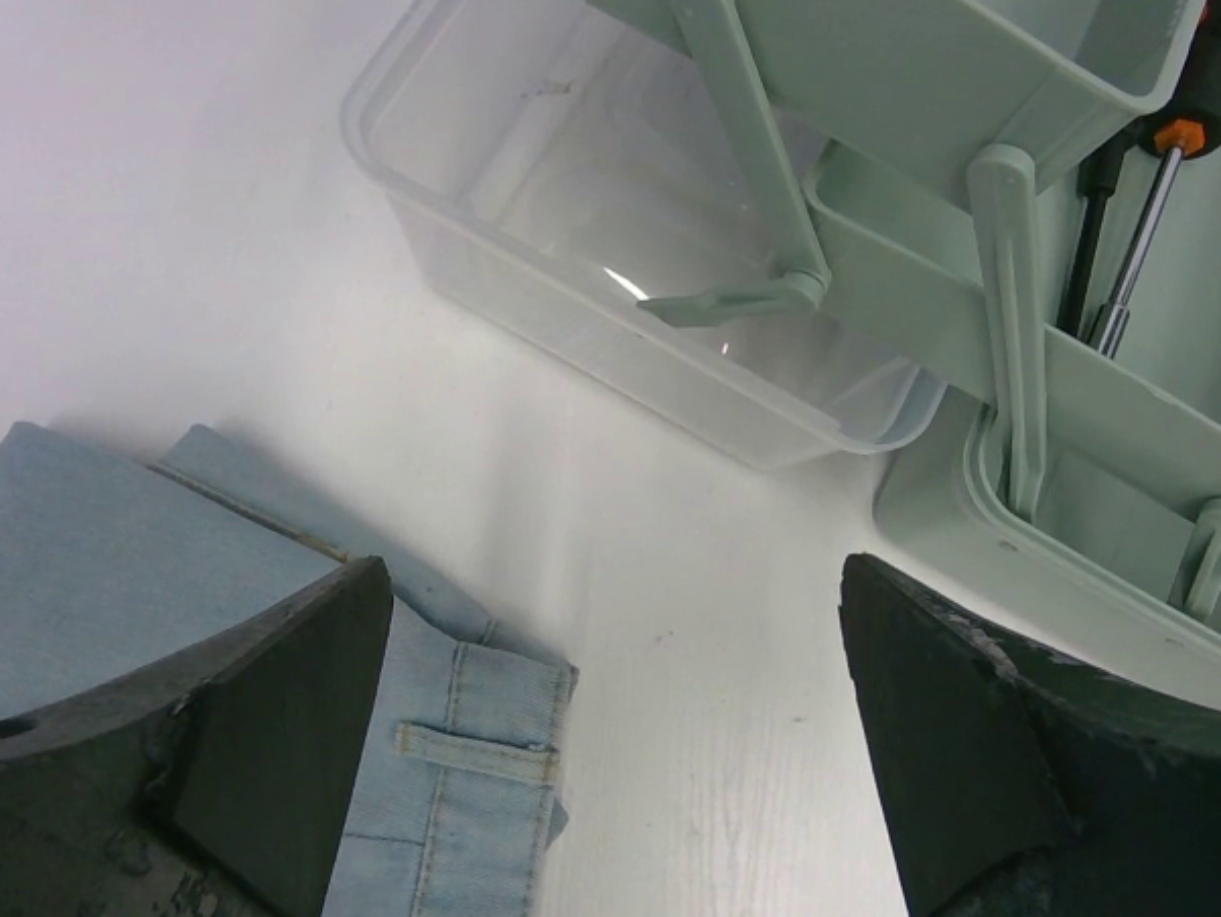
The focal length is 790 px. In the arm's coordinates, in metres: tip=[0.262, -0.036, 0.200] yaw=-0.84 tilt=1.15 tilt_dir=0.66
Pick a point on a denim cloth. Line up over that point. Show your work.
Denim cloth: pixel (106, 562)
Spot straight below the gripper: (550, 633)
Offset right in the picture ~ -0.161 m
Offset up in the picture ~ 0.023 m
Picture right, in the arm's axes = (cos(yaw), sin(yaw)) = (cos(-0.84), sin(-0.84)) = (0.667, -0.745)
Picture up, in the arm's axes = (-sin(yaw), cos(yaw)) = (0.745, 0.667)
Move = offset right * picture right + offset up * picture up = -0.161 * (0.667, -0.745) + 0.023 * (0.745, 0.667) = (-0.090, 0.135) m
Goal = tip + move = (0.262, -0.036) + (-0.090, 0.135) = (0.172, 0.099) m
Distance to move = sqrt((-0.090)**2 + 0.135**2) = 0.162 m
Already lined up (within 0.02 m)? 0.162 >= 0.02, so no
